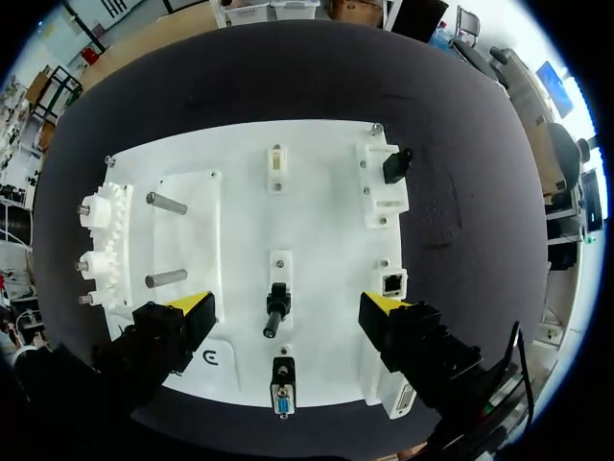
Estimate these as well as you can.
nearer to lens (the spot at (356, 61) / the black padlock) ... can't see any black padlock
white holder in view ... yes
slim black connector (x, y) ... (277, 310)
